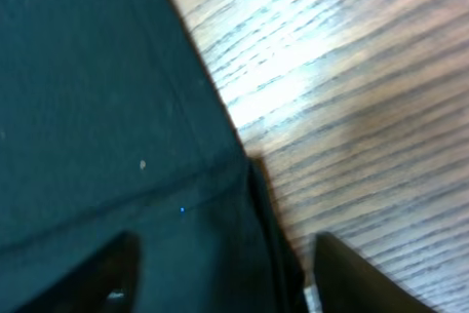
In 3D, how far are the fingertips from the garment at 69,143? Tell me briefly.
From the fingertips, the distance to the garment at 69,143 comes to 113 millimetres.
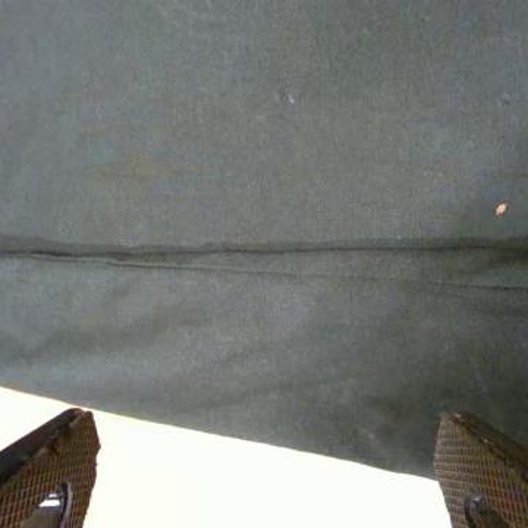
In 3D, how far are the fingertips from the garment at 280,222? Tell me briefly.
From the fingertips, the distance to the garment at 280,222 comes to 116 millimetres.
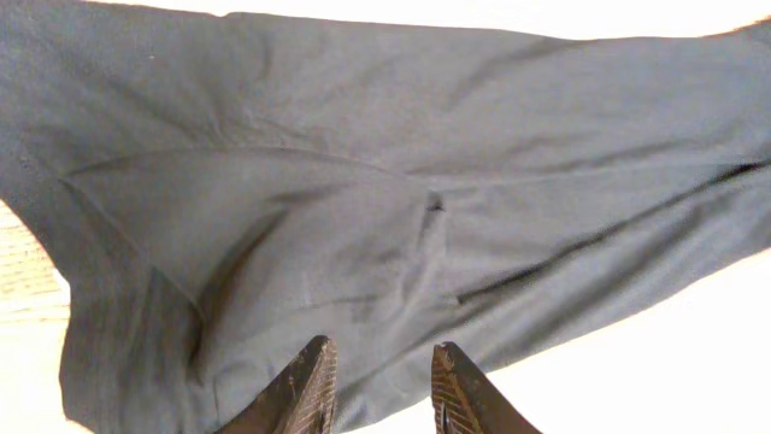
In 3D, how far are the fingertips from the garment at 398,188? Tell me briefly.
From the fingertips, the distance to the garment at 398,188 comes to 177 millimetres.
